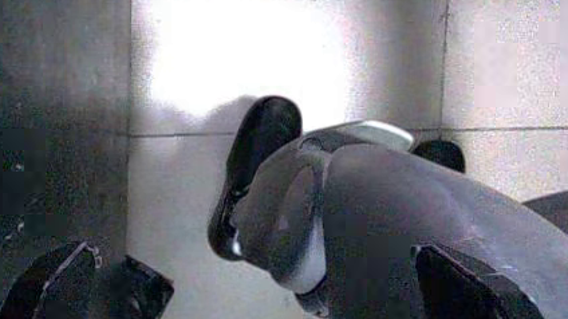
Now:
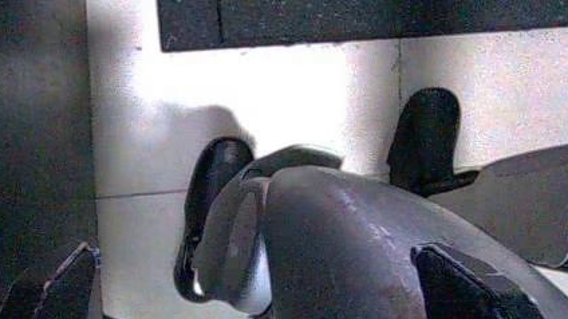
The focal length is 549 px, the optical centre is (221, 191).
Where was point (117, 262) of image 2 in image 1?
[146, 204]
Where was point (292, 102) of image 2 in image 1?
[335, 49]
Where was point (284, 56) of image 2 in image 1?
[330, 2]
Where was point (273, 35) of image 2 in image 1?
out of view
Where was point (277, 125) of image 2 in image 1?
[318, 72]
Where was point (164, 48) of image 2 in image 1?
out of view
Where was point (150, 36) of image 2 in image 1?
out of view
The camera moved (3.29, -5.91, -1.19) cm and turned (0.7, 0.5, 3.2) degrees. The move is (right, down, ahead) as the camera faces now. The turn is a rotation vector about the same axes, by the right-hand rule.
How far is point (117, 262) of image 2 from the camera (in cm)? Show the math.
In image 1: (146, 204)
Lens distortion: small
Corrected for the turn = (146, 204) rotated by (-0.7, -0.5, -3.2) degrees = (142, 215)
Shift in y = 215 - 262 = -47 px
Pixels from centre = 215 - 191 = 24 px
Depth = (focal length * move down - pixels from centre * move ahead) / shift = (549 * (-5.91) - 24 * (-1.19)) / (-47) = (-3244.59 - (-28.56)) / (-47) = -3216.03 / (-47) = 68.4 cm
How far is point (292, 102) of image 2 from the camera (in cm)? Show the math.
In image 1: (335, 49)
Lens distortion: small
Corrected for the turn = (335, 49) rotated by (-0.7, -0.5, -3.2) degrees = (322, 50)
Shift in y = 50 - 102 = -52 px
Pixels from centre = 50 - 191 = -141 px
Depth = (focal length * move down - pixels from centre * move ahead) / shift = (549 * (-5.91) - (-141) * (-1.19)) / (-52) = (-3244.59 - 167.79) / (-52) = -3412.38 / (-52) = 65.6 cm
